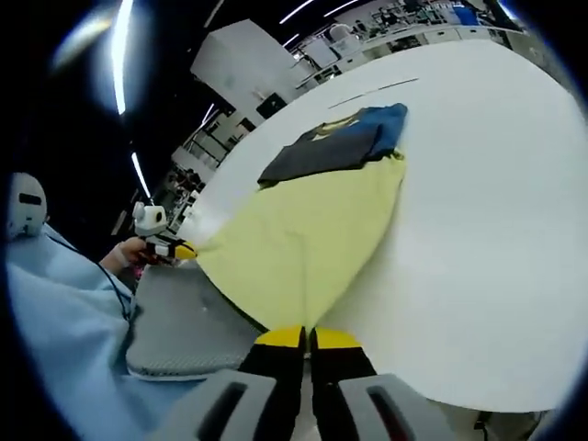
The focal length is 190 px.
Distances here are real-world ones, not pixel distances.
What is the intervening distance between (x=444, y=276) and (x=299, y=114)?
79.5 centimetres

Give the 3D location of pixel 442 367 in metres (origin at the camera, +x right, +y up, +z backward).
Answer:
(0.095, -0.091, -0.085)

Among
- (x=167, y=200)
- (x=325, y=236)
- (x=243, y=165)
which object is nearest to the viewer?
(x=325, y=236)

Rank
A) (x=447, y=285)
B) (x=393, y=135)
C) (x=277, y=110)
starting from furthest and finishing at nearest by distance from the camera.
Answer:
(x=277, y=110), (x=393, y=135), (x=447, y=285)

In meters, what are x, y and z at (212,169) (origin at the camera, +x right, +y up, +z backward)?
(-2.850, 2.037, -5.255)

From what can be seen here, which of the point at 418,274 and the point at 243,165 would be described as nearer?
the point at 418,274

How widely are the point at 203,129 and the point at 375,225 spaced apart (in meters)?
6.190

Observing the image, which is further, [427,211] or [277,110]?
[277,110]

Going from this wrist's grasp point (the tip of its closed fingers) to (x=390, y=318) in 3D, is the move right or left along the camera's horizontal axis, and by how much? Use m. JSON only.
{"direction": "right", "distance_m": 0.057}

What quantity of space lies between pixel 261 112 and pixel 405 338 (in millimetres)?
3107

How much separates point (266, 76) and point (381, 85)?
268.6cm

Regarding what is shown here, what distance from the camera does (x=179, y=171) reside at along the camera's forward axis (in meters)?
4.657

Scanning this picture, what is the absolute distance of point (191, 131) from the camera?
4455 mm

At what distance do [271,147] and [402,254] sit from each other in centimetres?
63.5

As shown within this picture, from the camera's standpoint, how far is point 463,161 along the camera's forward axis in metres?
0.146

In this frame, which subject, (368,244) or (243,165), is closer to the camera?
(368,244)

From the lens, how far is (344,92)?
1.694ft

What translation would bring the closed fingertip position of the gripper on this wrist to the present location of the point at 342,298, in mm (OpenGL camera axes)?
(24, -3, -45)

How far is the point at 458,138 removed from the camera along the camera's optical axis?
15.9 centimetres

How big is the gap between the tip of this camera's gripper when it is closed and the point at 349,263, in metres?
0.059

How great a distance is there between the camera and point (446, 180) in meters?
0.153

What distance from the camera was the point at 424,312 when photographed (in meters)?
0.117

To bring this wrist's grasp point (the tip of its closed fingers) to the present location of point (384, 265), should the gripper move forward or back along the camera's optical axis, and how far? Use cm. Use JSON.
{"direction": "forward", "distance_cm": 3.4}

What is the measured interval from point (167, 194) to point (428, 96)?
6302mm

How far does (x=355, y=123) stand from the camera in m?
0.325

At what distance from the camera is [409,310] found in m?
0.126

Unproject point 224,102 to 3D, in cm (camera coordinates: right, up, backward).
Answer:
(-147.0, 243.5, -270.5)
